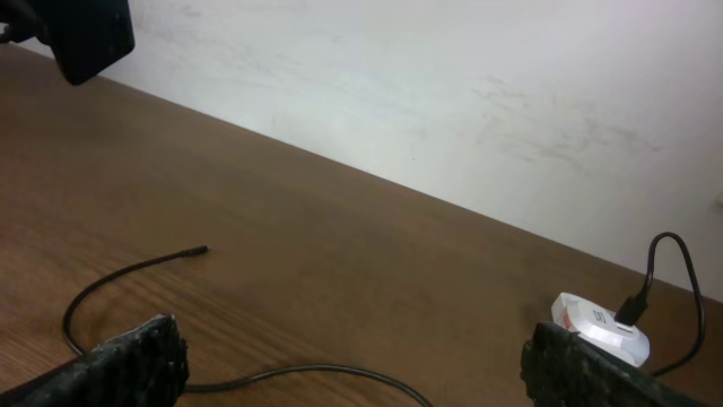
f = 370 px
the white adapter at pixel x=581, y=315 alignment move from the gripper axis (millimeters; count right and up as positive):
(203, -162)
